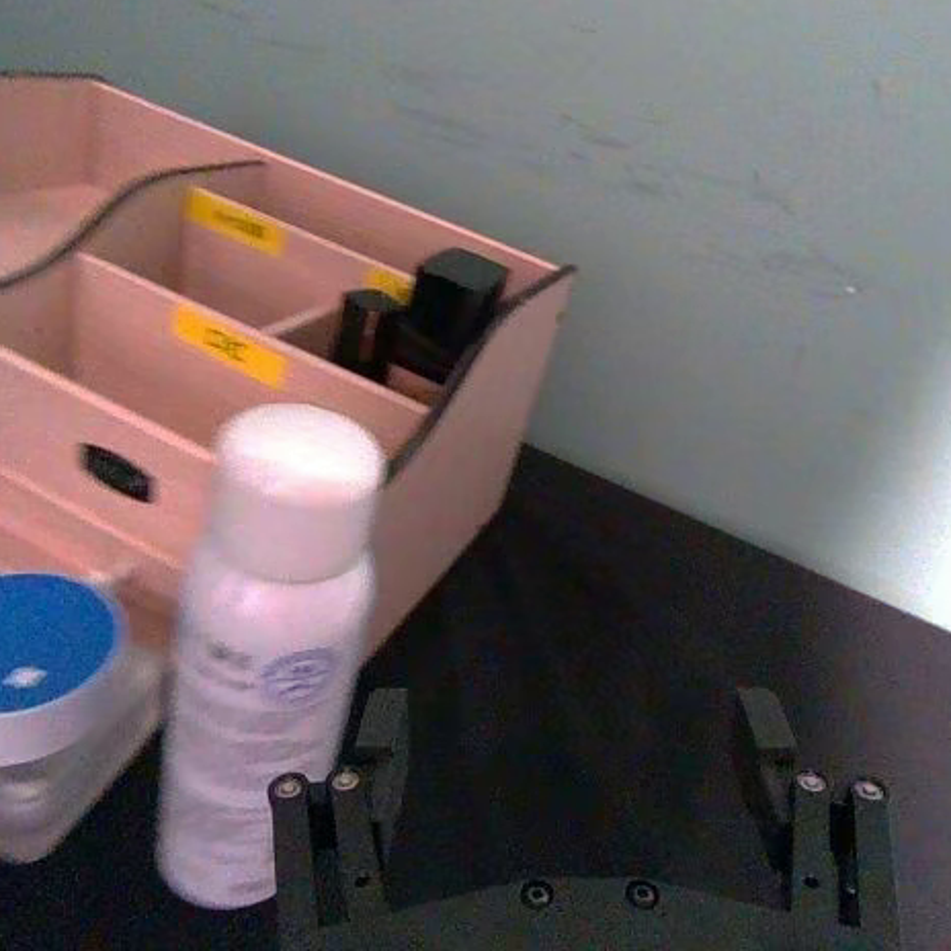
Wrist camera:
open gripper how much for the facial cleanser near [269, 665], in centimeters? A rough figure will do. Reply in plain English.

From the image, the width of the facial cleanser near [269, 665] is estimated at 4 centimeters.

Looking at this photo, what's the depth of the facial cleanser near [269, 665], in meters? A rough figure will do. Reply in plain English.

The camera sees the facial cleanser near [269, 665] at a depth of 0.18 meters.

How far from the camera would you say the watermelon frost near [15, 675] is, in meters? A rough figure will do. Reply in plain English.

The camera is separated from the watermelon frost near [15, 675] by 0.21 meters.

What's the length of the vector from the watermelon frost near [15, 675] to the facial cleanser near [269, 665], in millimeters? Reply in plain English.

The vector from the watermelon frost near [15, 675] to the facial cleanser near [269, 665] has a length of 83 millimeters.

